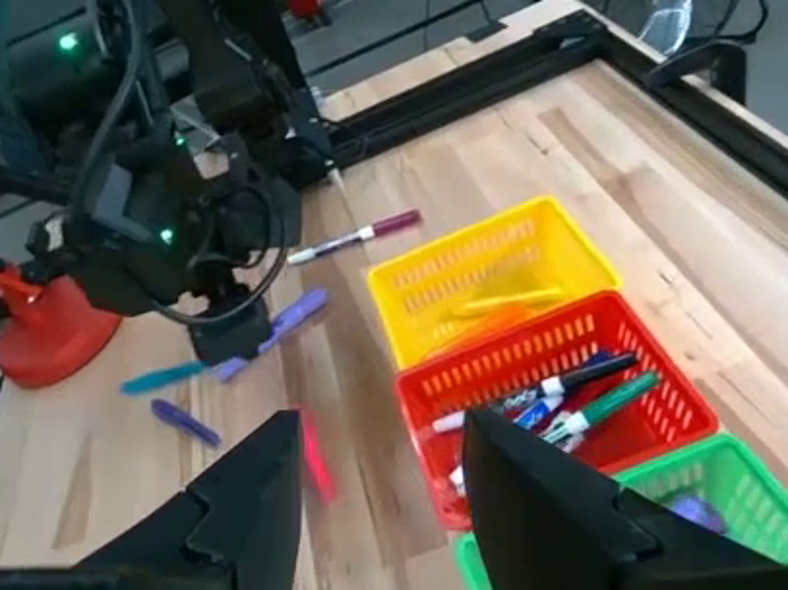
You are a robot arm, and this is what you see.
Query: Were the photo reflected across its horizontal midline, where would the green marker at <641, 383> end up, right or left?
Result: right
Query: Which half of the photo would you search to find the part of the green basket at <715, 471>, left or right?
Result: right
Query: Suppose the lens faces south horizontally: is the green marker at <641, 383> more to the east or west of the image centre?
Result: west
